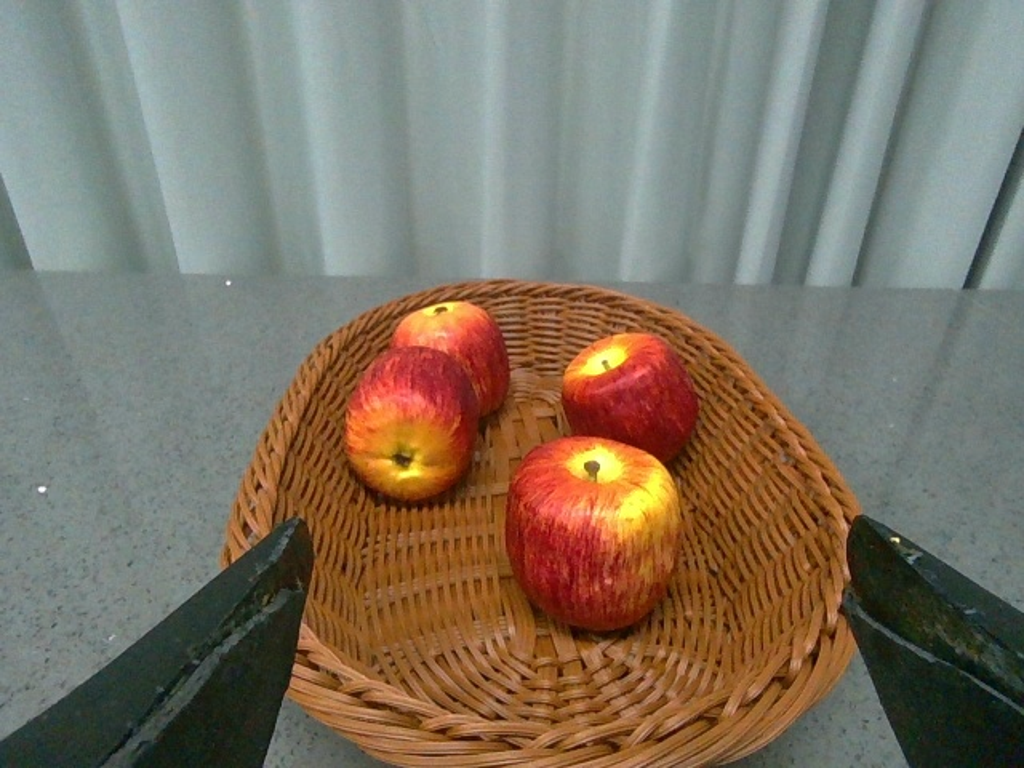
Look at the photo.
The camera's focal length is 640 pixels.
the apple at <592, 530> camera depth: 23 cm
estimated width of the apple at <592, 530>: 7 cm
